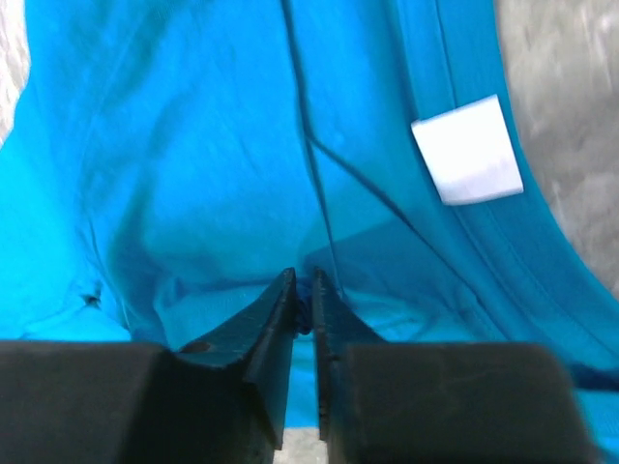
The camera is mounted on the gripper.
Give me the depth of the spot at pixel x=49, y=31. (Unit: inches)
5.0 in.
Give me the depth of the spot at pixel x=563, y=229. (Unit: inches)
4.2 in.
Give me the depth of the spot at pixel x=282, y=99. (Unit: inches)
4.8 in.
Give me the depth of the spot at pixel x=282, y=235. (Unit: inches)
6.0 in.
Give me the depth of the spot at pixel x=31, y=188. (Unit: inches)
8.9 in.
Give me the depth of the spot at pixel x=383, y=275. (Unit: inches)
5.5 in.
